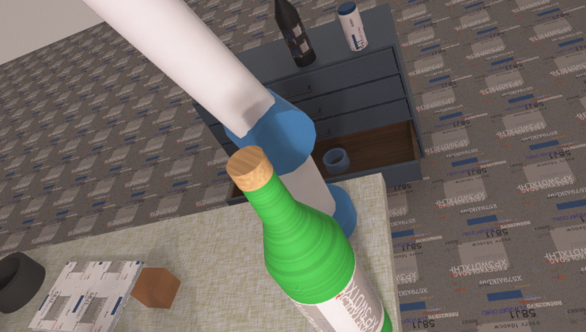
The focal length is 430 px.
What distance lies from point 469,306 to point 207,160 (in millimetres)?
1483

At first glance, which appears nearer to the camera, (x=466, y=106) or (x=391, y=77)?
(x=391, y=77)

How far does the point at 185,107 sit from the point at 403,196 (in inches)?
66.05

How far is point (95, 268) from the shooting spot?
0.754 metres

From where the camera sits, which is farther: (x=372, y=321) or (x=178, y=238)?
(x=178, y=238)

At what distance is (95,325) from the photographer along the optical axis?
662 millimetres

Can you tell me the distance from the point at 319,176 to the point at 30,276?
0.587 meters

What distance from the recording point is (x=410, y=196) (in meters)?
1.618

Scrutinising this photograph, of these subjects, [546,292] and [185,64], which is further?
[546,292]

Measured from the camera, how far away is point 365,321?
1.399 ft

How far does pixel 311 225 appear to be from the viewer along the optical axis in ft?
1.149

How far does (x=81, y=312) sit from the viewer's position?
693 mm

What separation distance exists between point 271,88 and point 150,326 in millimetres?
1036

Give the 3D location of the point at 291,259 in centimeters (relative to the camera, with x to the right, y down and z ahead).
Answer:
(-0.1, 7.6, 35.0)

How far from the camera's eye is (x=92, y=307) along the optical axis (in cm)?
69.0

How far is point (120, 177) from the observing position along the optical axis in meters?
2.516

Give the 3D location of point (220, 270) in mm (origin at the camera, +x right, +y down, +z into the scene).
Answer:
(-110, 159, 652)
